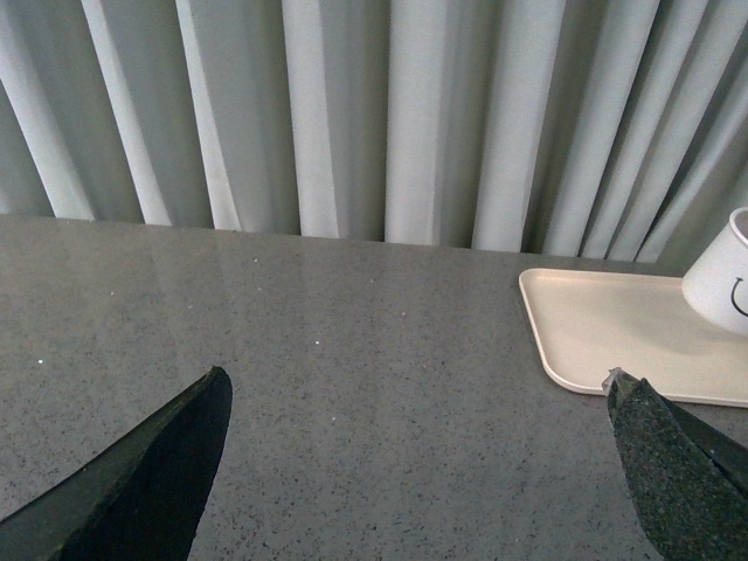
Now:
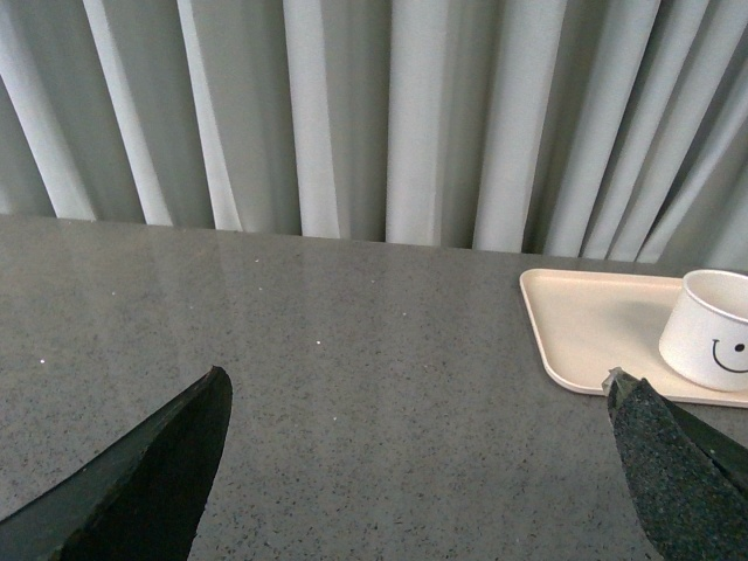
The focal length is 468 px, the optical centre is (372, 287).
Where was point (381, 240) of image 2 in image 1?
[380, 239]
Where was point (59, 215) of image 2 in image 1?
[57, 215]
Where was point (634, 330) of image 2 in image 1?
[633, 329]
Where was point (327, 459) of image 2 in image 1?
[326, 460]
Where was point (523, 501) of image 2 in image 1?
[522, 502]
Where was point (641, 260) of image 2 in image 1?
[640, 259]
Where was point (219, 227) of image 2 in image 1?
[217, 226]
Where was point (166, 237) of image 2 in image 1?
[165, 237]
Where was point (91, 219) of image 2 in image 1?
[90, 219]
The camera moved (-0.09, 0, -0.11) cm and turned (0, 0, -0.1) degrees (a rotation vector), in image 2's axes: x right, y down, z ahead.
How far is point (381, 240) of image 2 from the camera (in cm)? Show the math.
In image 1: (380, 239)
Lens distortion: small
With the camera's turn undone = (380, 239) rotated by (0, 0, 0.1) degrees = (380, 239)
Disparity in x = 380 - 381 = -1 px, too small to triangulate
Estimated depth ≈ 73.0 cm
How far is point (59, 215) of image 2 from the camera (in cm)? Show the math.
In image 1: (57, 215)
Lens distortion: small
With the camera's turn undone = (57, 215) rotated by (0, 0, 0.1) degrees = (57, 214)
Disparity in x = 57 - 59 = -2 px, too small to triangulate
Estimated depth ≈ 75.5 cm
